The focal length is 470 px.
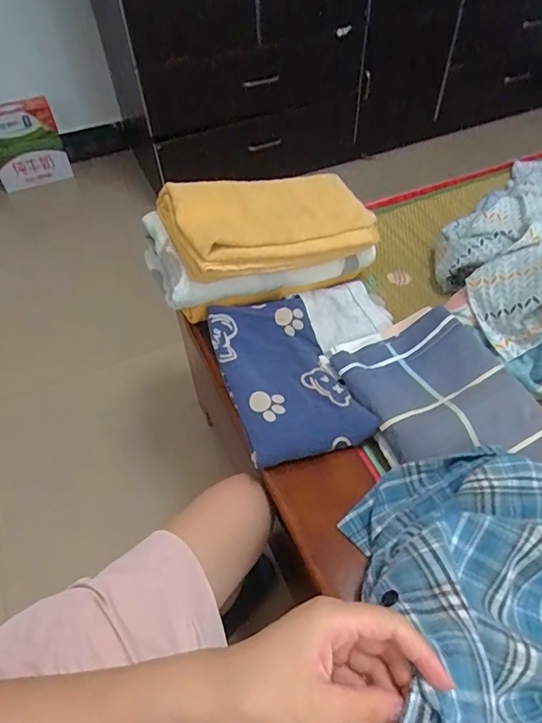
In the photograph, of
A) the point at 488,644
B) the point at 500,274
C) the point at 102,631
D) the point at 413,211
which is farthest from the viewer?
the point at 413,211

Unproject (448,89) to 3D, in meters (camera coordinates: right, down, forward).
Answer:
(0.719, -1.099, 1.905)

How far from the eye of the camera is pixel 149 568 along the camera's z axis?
0.47m

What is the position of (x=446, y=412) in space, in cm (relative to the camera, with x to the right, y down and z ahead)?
(21.8, 6.3, 58.4)

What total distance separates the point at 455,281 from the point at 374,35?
1268 mm

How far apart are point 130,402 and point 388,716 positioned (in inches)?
55.45

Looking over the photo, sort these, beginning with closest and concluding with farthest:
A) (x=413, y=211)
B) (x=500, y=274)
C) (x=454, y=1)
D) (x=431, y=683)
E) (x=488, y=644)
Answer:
1. (x=431, y=683)
2. (x=488, y=644)
3. (x=500, y=274)
4. (x=413, y=211)
5. (x=454, y=1)

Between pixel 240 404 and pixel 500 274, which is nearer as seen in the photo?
pixel 240 404

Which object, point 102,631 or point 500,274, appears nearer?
point 102,631

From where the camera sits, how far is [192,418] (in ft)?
5.11

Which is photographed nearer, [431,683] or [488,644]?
[431,683]

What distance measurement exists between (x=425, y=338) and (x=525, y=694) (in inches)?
16.51

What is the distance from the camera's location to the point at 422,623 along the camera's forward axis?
1.004 ft

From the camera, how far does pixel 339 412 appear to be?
1.929 ft

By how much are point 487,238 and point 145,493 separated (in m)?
1.37

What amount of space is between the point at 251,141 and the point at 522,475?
1563 millimetres

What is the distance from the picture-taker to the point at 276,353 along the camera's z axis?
66.4cm

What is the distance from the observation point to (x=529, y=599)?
16.07 inches

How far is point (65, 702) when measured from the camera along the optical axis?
281 millimetres

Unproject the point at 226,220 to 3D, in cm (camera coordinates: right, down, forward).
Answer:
(-6.0, -18.8, 62.9)

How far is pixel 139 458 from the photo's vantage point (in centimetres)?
162.8

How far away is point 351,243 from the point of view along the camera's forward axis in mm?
714

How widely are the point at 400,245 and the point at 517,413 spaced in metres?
0.52
